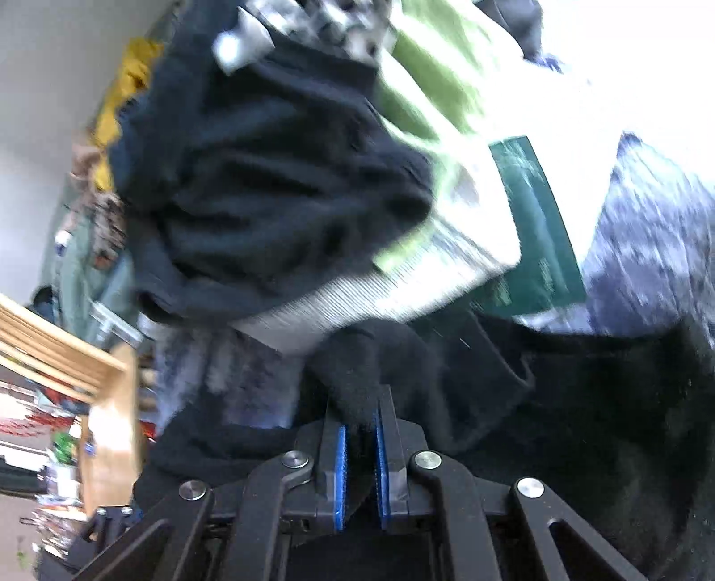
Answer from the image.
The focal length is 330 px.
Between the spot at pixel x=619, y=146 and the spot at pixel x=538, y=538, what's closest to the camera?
the spot at pixel x=538, y=538

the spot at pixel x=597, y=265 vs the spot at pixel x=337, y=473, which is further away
the spot at pixel x=597, y=265

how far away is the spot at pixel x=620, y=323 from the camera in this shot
0.143 m

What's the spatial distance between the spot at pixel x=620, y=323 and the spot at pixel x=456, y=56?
0.184 m

